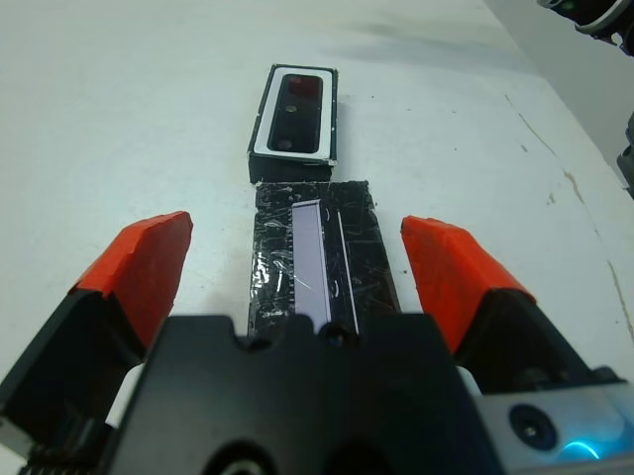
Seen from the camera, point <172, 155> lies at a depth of 7.7 inches.
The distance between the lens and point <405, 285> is 5.8 inches.
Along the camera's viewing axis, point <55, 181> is 7.0 inches out.
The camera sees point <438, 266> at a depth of 3.7 inches.
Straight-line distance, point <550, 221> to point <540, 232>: 0.5 inches.
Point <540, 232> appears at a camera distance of 6.7 inches.
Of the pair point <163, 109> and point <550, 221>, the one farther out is point <163, 109>.
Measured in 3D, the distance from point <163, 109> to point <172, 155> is 2.3 inches.
